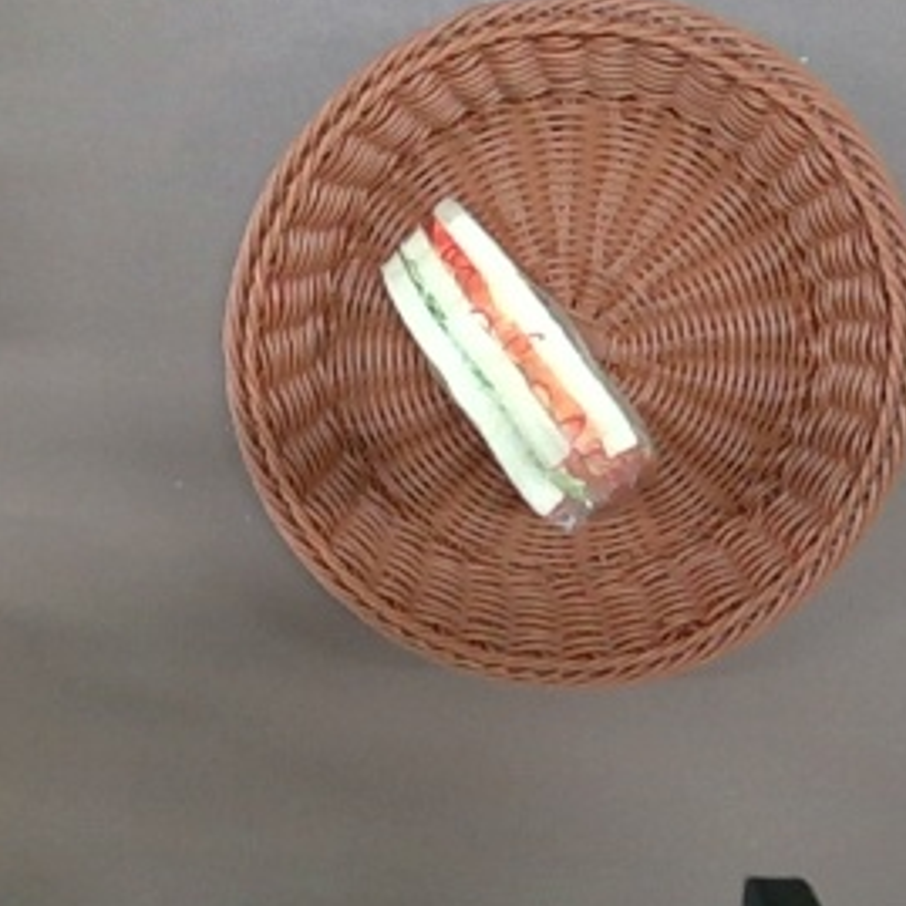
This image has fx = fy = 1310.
1. Does the plastic-wrapped sandwich at pixel [540, 402] have a width larger than 0.12 m?
[1] No
[2] Yes
1
